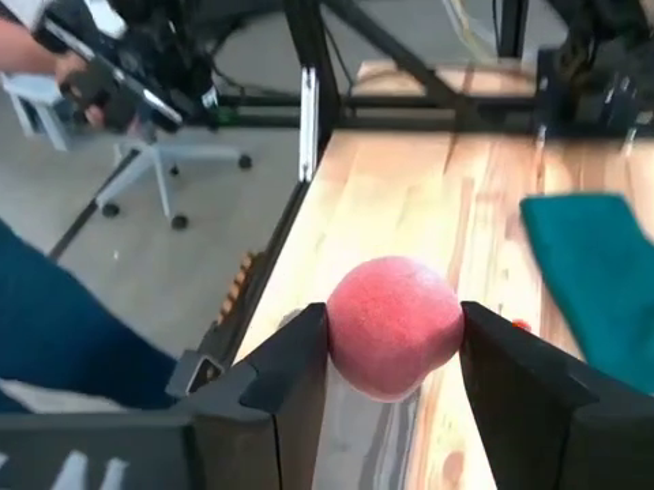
**Question:** How far from the camera would you say pixel (487, 385) is?
**Answer:** 3.3 in

**Question:** How far into the scene is pixel (443, 415), counting from the camera?
**Answer:** 16.1 in

**Question:** Which is farther out, pixel (598, 146) or pixel (600, 470)?
**Answer:** pixel (598, 146)

**Question:** Please tell me whether pixel (560, 89) or pixel (530, 429) is farther from the camera.
**Answer:** pixel (560, 89)

**Question:** I need the actual distance from pixel (598, 146) to pixel (273, 162), not the on-screen one.
**Answer:** 64.8 in

**Question:** Q: distance between pixel (560, 89) and pixel (443, 415)?
**Answer:** 18.2 in

**Question:** Please tell me the depth of pixel (273, 162) as seen from the camera.
**Answer:** 81.6 in

**Question:** How far do you reckon pixel (530, 429) is from pixel (600, 470)?
**Answer:** 0.7 in

